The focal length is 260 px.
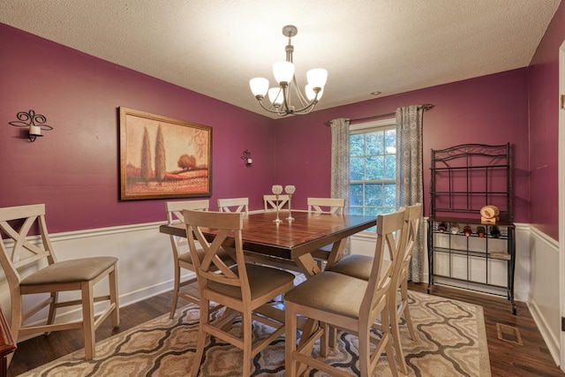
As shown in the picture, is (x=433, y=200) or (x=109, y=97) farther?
(x=433, y=200)

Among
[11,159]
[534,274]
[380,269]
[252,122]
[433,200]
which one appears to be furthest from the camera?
[252,122]

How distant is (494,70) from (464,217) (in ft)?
5.22

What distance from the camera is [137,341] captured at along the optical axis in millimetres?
1968

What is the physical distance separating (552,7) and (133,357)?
3692mm

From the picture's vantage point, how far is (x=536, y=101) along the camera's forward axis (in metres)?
2.34

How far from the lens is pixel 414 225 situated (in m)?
1.82

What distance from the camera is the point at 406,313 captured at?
1.94 m

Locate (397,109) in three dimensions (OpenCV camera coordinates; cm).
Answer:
(147, -101, 331)

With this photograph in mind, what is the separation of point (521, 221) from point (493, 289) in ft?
2.56

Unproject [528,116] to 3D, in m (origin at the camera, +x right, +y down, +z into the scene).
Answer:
(2.48, -0.73, 2.62)

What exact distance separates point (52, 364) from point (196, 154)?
227 cm

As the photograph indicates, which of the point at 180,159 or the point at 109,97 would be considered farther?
the point at 180,159

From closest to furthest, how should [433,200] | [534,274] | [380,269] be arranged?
1. [380,269]
2. [534,274]
3. [433,200]

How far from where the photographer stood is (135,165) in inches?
107

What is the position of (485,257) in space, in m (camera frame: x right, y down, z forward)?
(2.20, 0.75, 2.82)

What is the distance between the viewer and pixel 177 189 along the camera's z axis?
3096 millimetres

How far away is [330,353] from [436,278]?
197cm

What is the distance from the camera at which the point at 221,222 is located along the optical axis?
134 centimetres

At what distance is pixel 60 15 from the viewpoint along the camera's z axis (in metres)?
1.84

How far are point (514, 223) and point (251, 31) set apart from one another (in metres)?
3.17

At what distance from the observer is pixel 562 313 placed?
1648 mm

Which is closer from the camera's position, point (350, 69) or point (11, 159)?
point (11, 159)
